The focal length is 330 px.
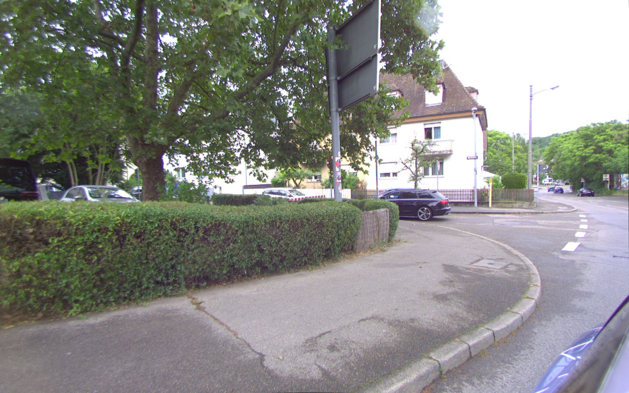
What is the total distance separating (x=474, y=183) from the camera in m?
24.7

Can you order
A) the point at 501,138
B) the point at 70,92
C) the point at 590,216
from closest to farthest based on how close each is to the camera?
the point at 70,92
the point at 590,216
the point at 501,138

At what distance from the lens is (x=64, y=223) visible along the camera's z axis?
326 centimetres

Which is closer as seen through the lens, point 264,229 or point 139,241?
point 139,241

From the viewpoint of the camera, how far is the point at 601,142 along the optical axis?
2129 inches

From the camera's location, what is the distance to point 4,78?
488 centimetres

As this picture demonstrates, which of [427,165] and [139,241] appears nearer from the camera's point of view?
[139,241]

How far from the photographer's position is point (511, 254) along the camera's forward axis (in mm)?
7131

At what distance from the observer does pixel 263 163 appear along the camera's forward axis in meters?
12.9

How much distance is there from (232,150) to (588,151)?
215 feet

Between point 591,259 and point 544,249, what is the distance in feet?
4.07

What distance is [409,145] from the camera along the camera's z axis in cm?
2703

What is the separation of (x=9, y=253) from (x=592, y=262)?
9.44 m

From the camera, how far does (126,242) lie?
3515mm

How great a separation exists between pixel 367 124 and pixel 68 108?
8.12 m

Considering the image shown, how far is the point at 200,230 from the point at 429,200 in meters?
13.1

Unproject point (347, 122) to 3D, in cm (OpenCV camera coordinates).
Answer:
(107, -196, 942)

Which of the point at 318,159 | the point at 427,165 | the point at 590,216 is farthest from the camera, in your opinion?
the point at 427,165

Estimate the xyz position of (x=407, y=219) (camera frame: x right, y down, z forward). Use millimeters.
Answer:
(4679, 1222, 15611)

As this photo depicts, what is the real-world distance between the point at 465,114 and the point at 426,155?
402 centimetres

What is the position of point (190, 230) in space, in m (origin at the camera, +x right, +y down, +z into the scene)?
(-1.44, 0.44, 3.93)

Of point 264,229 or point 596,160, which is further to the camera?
point 596,160

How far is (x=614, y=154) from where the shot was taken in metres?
57.3
